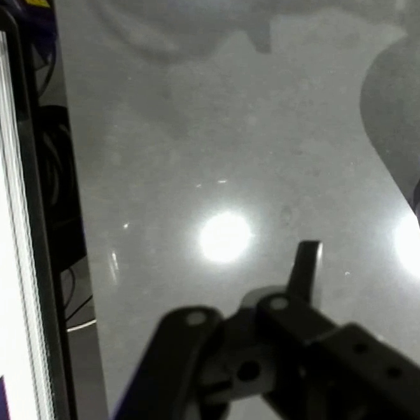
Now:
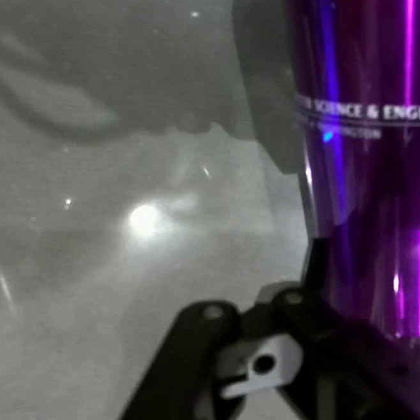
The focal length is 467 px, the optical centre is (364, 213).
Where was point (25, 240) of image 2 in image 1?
[111, 141]
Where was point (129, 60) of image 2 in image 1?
[158, 17]
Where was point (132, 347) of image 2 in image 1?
[181, 211]
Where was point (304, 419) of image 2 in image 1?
on the gripper
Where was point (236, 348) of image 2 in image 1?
on the gripper
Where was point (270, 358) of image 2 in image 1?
on the gripper
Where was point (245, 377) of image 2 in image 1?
on the gripper
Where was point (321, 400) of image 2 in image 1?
on the gripper
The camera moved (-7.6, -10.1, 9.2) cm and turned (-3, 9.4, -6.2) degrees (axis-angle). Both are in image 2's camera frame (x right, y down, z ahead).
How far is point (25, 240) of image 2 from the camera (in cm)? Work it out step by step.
Match in image 1: (111, 141)
Lens distortion: small
With the camera's turn undone = (111, 141) rotated by (3, -9.4, 6.2) degrees = (10, 71)
Parallax in y = 71 - 240 = -169 px
Pixels from centre = 71 - 213 = -142 px
Depth = (focal length * move down - pixels from centre * move ahead) / parallax = (467 * (-10.1) - (-142) * 9.2) / (-169) = (-4716.7 - (-1306.4)) / (-169) = -3410.3 / (-169) = 20.2 cm
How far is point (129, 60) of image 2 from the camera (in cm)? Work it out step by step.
Match in image 1: (158, 17)
Lens distortion: small
With the camera's turn undone = (158, 17) rotated by (3, -9.4, 6.2) degrees = (79, -60)
Parallax in y = -60 - 60 = -120 px
Pixels from centre = -60 - 213 = -273 px
Depth = (focal length * move down - pixels from centre * move ahead) / parallax = (467 * (-10.1) - (-273) * 9.2) / (-120) = (-4716.7 - (-2511.6)) / (-120) = -2205.1 / (-120) = 18.4 cm
